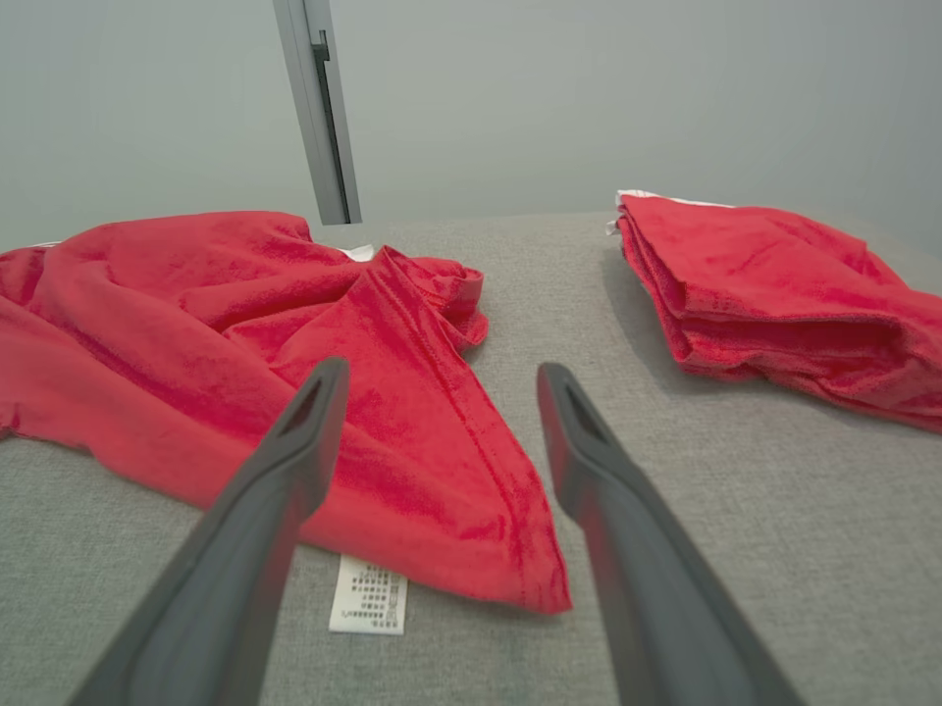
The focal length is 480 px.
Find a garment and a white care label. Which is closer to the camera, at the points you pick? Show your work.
Garment: pixel (783, 305), depth ≈ 20.7 cm
White care label: pixel (368, 604), depth ≈ 16.3 cm
Depths: 16.3 < 20.7
Closer: white care label
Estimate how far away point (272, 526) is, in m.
0.070
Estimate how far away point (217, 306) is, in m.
0.268
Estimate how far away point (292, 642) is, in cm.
15.6
